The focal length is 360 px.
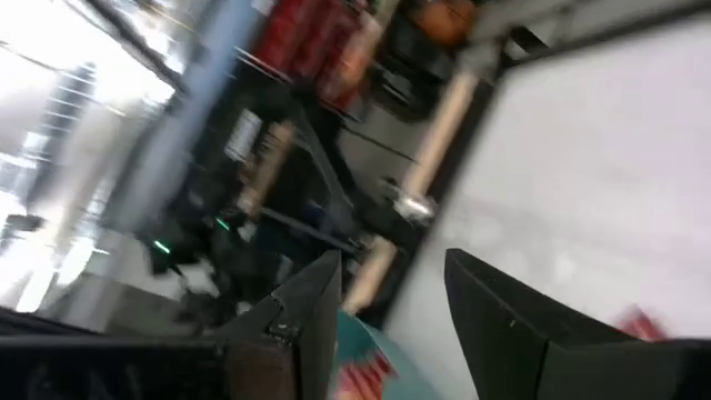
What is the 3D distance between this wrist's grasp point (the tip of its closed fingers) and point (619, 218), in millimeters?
374

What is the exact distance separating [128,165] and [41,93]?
3.519 ft

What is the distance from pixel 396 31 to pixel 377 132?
45.47 inches

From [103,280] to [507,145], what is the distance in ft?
15.722

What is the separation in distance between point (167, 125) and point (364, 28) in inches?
98.15

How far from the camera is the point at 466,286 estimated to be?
3.50 inches

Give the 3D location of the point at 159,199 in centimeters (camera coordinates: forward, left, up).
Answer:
(416.3, 229.8, 3.2)

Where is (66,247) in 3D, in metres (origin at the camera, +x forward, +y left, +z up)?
(3.838, 3.138, -0.486)

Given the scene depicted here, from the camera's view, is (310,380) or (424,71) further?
(424,71)

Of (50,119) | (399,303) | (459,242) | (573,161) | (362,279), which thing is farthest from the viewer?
(50,119)

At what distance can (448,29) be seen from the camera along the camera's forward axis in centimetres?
280.0

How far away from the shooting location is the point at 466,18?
280.8 cm

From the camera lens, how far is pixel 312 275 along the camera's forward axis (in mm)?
85

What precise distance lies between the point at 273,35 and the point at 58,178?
256.6 cm

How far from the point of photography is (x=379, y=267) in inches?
30.58

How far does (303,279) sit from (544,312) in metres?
0.050

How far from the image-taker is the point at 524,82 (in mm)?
612

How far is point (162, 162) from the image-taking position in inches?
161.60

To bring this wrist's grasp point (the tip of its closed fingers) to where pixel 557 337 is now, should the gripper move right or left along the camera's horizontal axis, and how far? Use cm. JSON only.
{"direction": "right", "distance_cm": 2.2}

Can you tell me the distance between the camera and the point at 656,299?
0.316 meters

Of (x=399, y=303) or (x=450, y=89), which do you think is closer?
(x=399, y=303)

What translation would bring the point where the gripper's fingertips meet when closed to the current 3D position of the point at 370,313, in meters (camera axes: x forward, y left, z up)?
(0.553, -0.015, -0.188)

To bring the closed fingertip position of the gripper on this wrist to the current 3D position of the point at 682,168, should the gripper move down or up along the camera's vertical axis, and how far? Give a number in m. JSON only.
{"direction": "up", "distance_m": 0.051}

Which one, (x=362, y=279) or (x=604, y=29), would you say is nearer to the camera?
(x=604, y=29)

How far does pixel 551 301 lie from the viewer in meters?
0.070

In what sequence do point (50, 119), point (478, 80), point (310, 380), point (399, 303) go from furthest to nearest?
point (50, 119) > point (478, 80) > point (399, 303) > point (310, 380)

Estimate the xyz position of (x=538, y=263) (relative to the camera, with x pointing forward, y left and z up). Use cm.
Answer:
(43.7, -22.2, -7.5)
